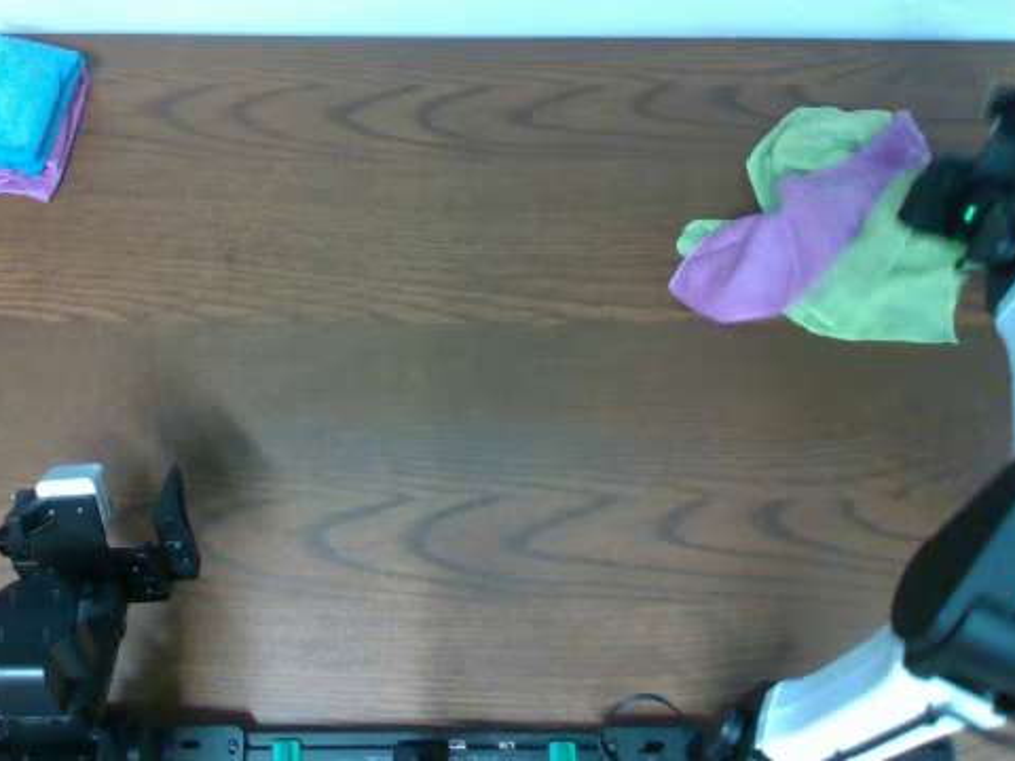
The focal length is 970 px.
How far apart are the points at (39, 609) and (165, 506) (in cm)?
14.8
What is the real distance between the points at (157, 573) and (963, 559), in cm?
51.3
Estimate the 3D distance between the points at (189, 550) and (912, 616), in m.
0.480
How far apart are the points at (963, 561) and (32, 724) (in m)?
0.540
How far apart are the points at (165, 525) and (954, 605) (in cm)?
50.2
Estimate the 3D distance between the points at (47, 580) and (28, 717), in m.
0.085
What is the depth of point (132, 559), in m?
0.693
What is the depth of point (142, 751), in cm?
70.8
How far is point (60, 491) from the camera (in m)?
0.778
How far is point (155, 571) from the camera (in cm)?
70.6
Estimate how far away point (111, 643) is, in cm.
67.2
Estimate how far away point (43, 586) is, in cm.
60.2
